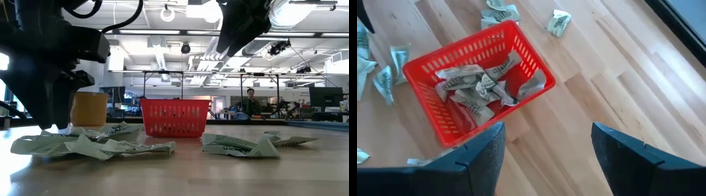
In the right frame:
Query: gripper has to go right for the basket at column 474, row 81?
A: Yes
B: No
Result: B
Query: Is the gripper going to be short of the basket at column 474, row 81 even after moving 0.06 m in the direction it points?
A: No
B: Yes
Result: B
